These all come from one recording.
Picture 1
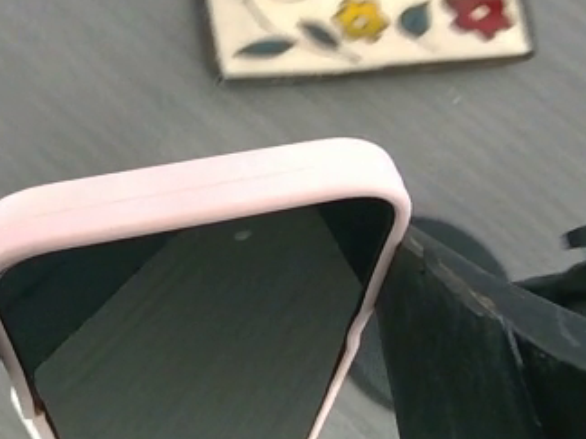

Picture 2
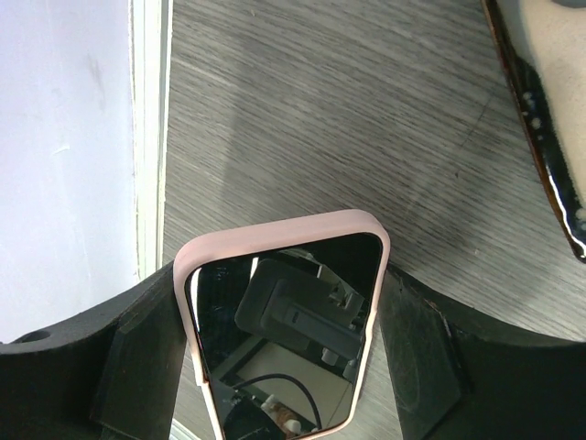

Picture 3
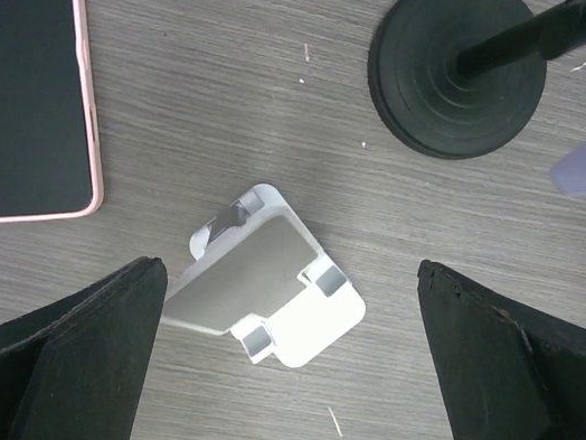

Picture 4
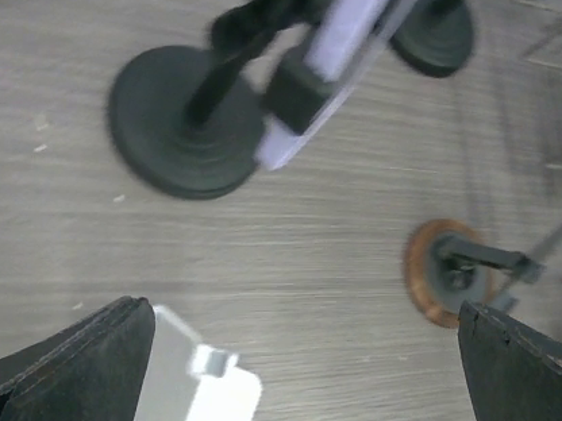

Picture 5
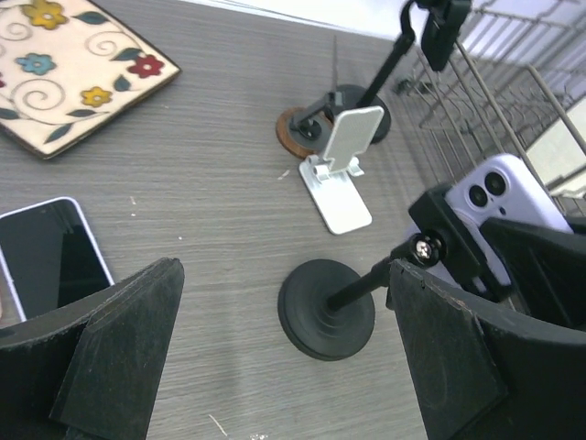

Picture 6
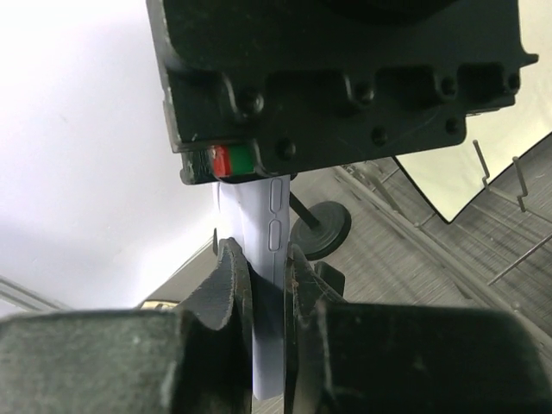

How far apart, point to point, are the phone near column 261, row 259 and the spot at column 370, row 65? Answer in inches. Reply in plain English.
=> Straight line: 3.0 inches.
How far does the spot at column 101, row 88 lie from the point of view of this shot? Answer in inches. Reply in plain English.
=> Looks like 24.1 inches.
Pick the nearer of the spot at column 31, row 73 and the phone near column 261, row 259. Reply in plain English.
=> It looks like the phone near column 261, row 259 is nearer.
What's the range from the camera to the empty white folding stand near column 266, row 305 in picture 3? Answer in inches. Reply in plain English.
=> Its depth is about 8.6 inches.
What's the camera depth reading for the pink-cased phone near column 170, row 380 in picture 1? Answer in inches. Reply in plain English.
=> Approximately 5.9 inches.
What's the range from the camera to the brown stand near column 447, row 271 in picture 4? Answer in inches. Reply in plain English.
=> The depth is 16.7 inches.
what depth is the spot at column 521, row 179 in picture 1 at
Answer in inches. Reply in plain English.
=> Roughly 18.1 inches.
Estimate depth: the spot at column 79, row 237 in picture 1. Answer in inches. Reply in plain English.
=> I'd estimate 4.2 inches.
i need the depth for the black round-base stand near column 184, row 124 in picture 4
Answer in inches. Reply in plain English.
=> Estimated at 14.3 inches.
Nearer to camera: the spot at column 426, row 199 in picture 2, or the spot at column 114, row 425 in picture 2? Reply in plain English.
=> The spot at column 114, row 425 in picture 2 is nearer the lens.
